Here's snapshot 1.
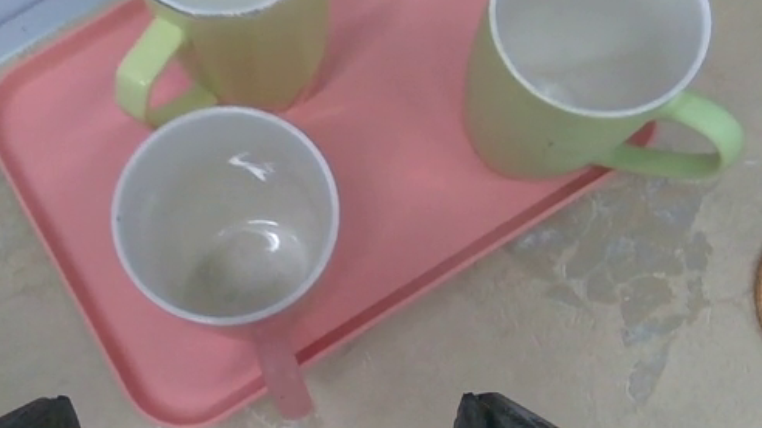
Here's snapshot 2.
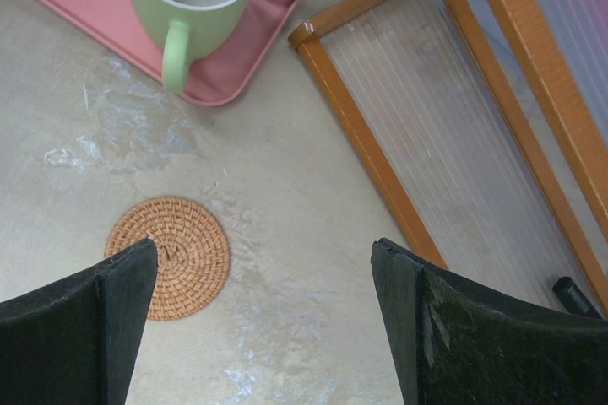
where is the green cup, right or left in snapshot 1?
right

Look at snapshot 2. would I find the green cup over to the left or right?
left

